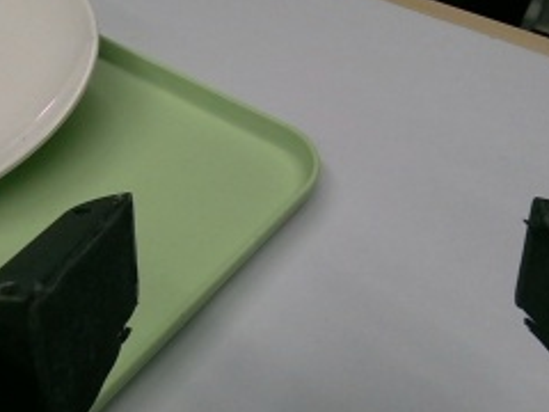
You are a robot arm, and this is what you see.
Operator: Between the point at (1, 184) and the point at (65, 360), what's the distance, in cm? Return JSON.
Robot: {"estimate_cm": 18.9}
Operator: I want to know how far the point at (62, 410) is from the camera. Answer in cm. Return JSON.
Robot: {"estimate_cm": 7.0}
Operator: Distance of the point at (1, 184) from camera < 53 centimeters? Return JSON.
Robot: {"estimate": true}
